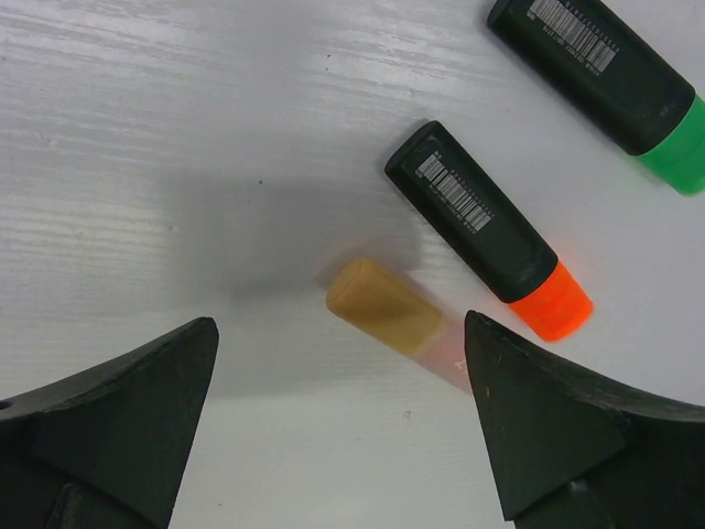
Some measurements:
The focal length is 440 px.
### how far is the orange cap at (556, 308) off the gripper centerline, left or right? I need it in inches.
3 inches to the right

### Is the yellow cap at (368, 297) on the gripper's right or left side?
Right

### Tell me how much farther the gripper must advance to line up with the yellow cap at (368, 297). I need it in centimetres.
~1 centimetre

